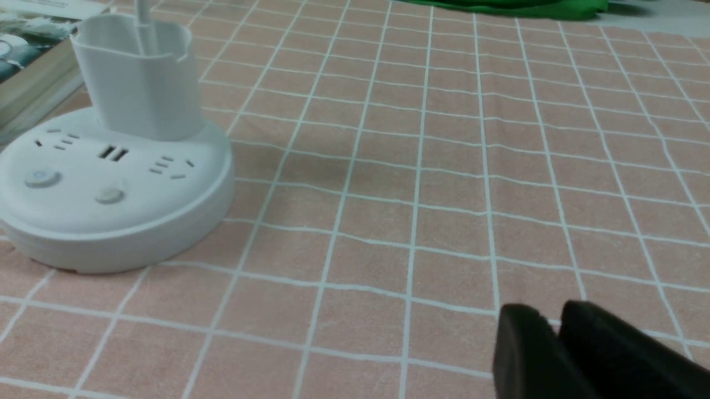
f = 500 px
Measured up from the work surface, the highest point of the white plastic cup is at 3.5 inches.
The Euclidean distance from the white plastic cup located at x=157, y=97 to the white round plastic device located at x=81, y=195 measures 2.7 inches.
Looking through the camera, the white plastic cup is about 11.5 inches away.
